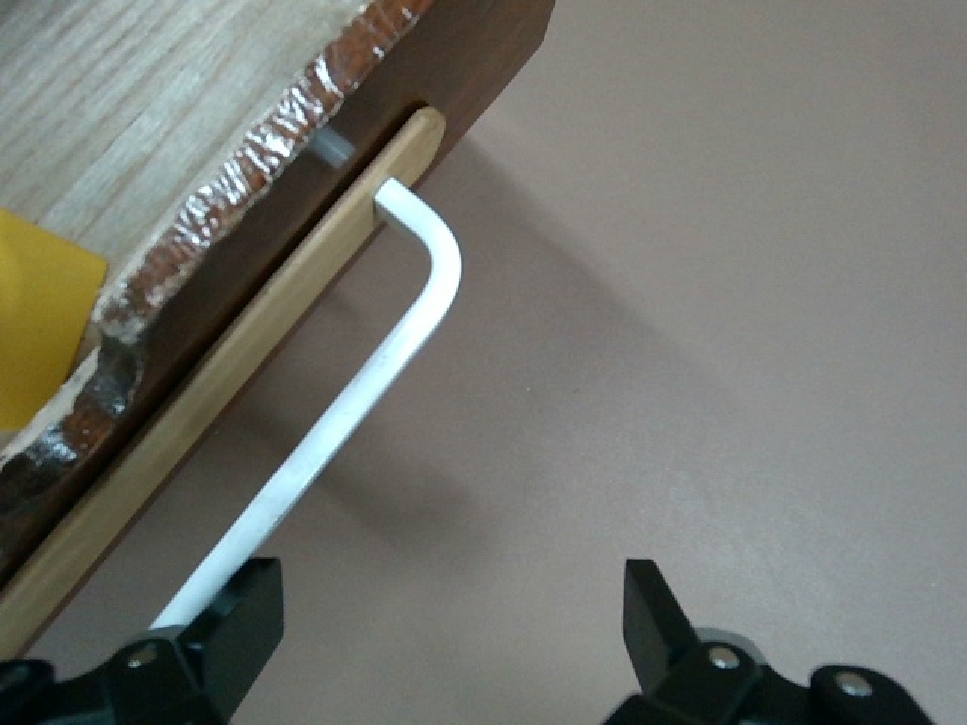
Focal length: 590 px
1. State the lateral offset of the block at pixel (x=30, y=317) with respect to the gripper tips. Use centimetres.
14.0 to the left
2. Determine the left-right offset of the handle at pixel (x=378, y=378) from the fingertips. Use centimetres.
1.4 to the left
3. How far forward of the tool tip is the block at pixel (x=30, y=317), along the tool axis? Use centimetres.
3.3
4. Seen from my wrist camera, is the handle at pixel (x=378, y=378) above or below my line, and how far? Use centimetres.
6.3 up
